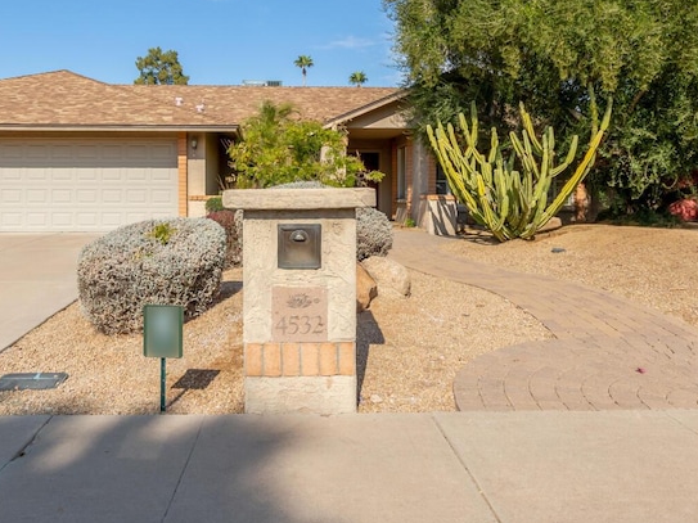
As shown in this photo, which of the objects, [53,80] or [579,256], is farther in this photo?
[53,80]

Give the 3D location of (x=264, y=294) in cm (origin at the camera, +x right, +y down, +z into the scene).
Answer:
(-56, 21, 427)

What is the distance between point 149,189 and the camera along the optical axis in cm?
1646

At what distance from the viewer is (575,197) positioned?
50.7 ft

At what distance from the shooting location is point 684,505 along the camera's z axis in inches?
132

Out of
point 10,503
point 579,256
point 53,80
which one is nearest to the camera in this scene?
point 10,503

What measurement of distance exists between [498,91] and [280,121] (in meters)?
5.17

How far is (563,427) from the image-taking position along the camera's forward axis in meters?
4.29

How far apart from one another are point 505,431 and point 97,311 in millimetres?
3855

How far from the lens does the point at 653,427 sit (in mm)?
4345

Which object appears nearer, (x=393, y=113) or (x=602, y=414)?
(x=602, y=414)

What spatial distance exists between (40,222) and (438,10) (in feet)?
36.0

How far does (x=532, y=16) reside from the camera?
1170cm

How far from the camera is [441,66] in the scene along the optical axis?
13732 mm

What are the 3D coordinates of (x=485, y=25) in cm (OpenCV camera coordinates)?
(255, -447, 1211)

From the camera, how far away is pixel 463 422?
435 cm

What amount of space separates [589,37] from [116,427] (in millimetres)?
10683

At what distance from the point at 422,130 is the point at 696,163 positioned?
5.66 meters

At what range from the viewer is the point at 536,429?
424 centimetres

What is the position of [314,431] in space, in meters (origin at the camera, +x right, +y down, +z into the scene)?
(-0.23, 1.03, 4.15)

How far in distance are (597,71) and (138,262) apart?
31.8 feet

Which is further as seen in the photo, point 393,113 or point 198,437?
point 393,113

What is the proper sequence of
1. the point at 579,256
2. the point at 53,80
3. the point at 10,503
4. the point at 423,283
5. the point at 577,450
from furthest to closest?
the point at 53,80
the point at 579,256
the point at 423,283
the point at 577,450
the point at 10,503
